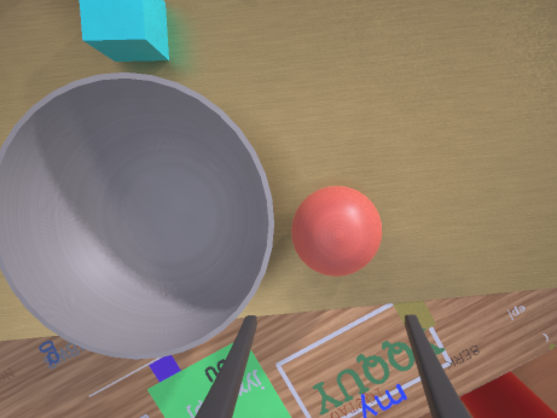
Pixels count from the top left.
What's the depth to the cube @ (122, 16)? 24.8 centimetres
Distance of the bowl @ (131, 215) from the lens? 28.6 centimetres
Estimate how far the cube @ (122, 16) lies from the bowl @ (131, 215) in the physical scene. 12.2 centimetres
What distance is the spot at pixel (197, 251) from the camera at? 28.2 centimetres
depth of the spot at pixel (3, 135) relative to the ball @ (336, 231), how much more 7.9 centimetres
What's the z-distance of the spot at pixel (375, 338) from the camera? 27.5 centimetres
please estimate depth for the spot at pixel (146, 209) 28.5 centimetres
